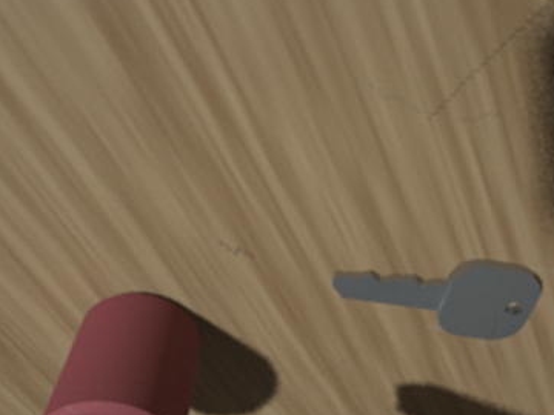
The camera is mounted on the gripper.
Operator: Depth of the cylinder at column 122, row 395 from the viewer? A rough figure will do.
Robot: Around 118 mm.
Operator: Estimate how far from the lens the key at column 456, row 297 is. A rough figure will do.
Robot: The key at column 456, row 297 sits about 137 mm away.
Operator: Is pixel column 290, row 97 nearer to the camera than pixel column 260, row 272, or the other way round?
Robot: Pixel column 290, row 97 is nearer the lens.
